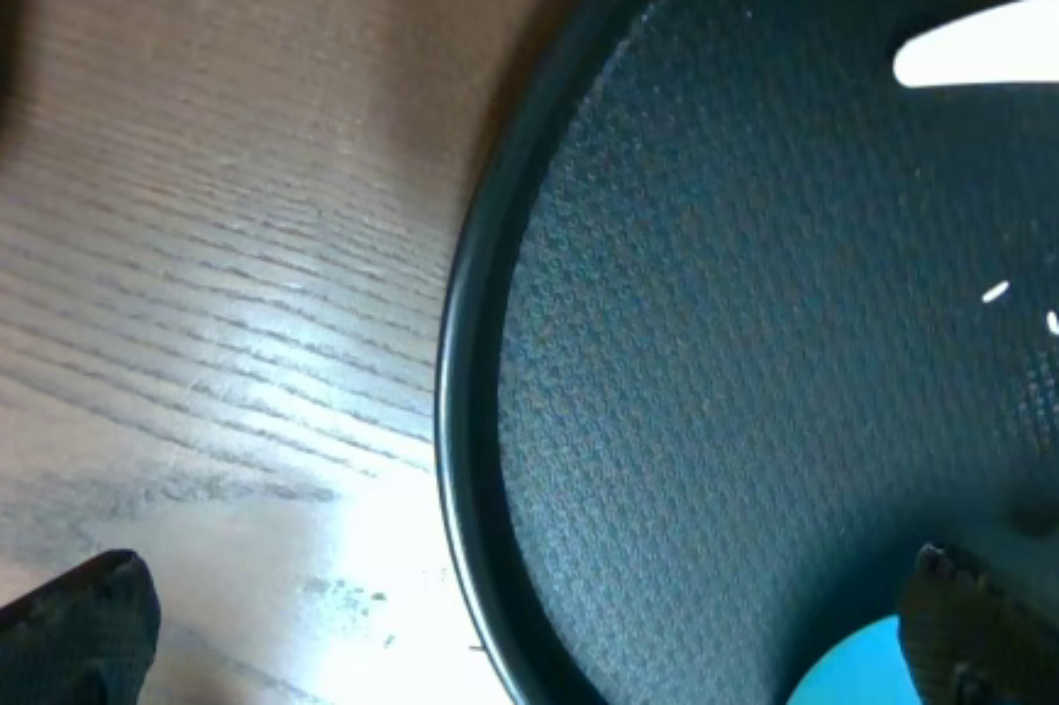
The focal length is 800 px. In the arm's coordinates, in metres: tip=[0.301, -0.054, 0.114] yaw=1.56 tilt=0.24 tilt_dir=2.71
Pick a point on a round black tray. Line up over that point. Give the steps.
Round black tray: at (750, 406)
Where the gripper would land: (484, 335)
Offset right in the picture ≈ 0.075 m
Offset up in the picture ≈ -0.024 m
Picture right, in the arm's axes = (cos(yaw), sin(yaw)) = (cos(1.56), sin(1.56)) = (0.011, 1.000)
Picture up, in the arm's axes = (-sin(yaw), cos(yaw)) = (-1.000, 0.011)
Move = offset right × picture right + offset up × picture up = 0.075 × (0.011, 1.000) + (-0.024) × (-1.000, 0.011) = (0.025, 0.075) m
New position = tip + move = (0.301, -0.054) + (0.025, 0.075) = (0.326, 0.021) m
Length of the move = √(0.025² + 0.075²) = 0.079 m
Lined up before the move (within 0.02 m)? 0.079 ≥ 0.02, so no
